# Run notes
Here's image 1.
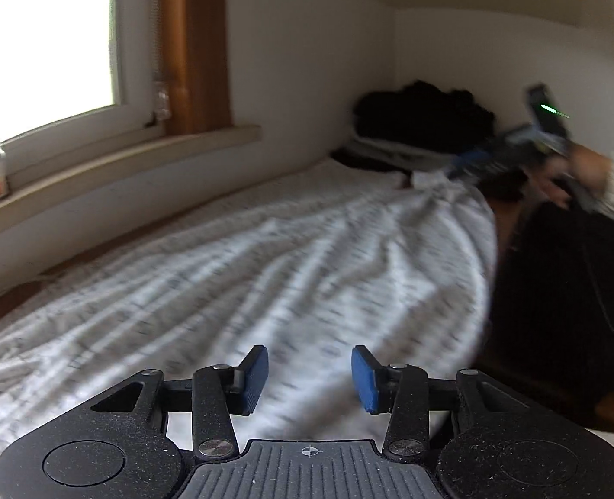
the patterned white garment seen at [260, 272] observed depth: 28.2 centimeters.
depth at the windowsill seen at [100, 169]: 33.3 centimeters.
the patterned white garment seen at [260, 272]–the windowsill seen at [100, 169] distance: 25.2 centimeters.
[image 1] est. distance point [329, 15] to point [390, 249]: 57.2 centimeters.
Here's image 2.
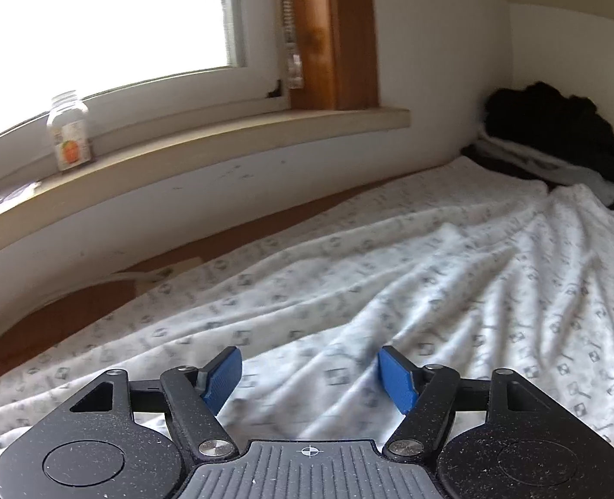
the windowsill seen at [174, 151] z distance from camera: 25.9 centimeters.
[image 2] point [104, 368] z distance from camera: 16.3 centimeters.
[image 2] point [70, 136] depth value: 24.6 centimeters.
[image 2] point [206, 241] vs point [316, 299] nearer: Point [316, 299].
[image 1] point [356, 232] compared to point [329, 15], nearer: Point [356, 232].
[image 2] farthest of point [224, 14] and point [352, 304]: Point [224, 14].
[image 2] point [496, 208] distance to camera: 35.2 centimeters.
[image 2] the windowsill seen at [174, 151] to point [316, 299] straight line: 17.8 centimeters.
